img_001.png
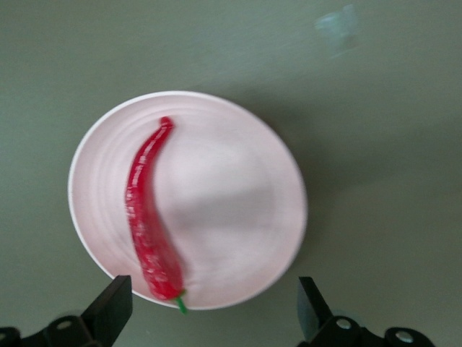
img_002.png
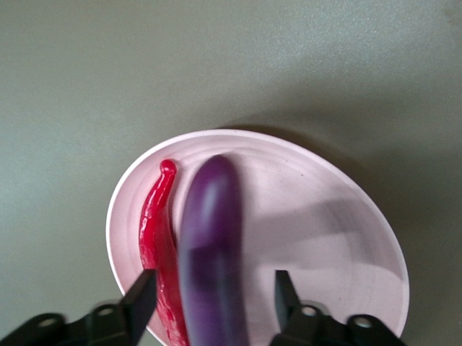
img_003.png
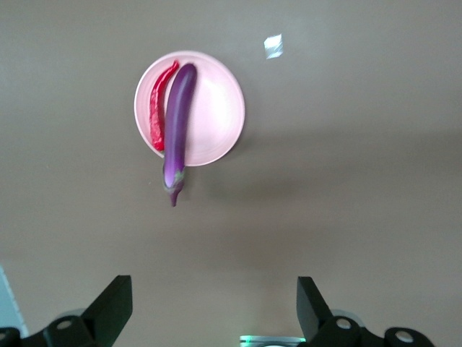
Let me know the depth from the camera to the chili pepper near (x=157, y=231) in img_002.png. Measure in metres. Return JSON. {"answer_m": 0.191}
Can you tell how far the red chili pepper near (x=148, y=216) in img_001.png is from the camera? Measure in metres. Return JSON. {"answer_m": 0.239}
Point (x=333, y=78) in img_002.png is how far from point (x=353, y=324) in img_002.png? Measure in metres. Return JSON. {"answer_m": 0.115}
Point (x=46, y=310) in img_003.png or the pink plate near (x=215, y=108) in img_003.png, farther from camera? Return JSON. {"answer": "point (x=46, y=310) in img_003.png"}
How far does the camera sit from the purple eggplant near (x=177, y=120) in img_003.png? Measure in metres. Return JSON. {"answer_m": 0.481}
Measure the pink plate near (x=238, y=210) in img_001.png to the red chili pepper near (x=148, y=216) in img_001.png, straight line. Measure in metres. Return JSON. {"answer_m": 0.077}
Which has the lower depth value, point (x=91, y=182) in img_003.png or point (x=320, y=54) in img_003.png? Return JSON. {"answer": "point (x=320, y=54) in img_003.png"}
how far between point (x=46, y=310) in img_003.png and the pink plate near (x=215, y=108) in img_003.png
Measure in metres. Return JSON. {"answer_m": 0.676}
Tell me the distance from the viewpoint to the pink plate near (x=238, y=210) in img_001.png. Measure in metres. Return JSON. {"answer_m": 0.248}
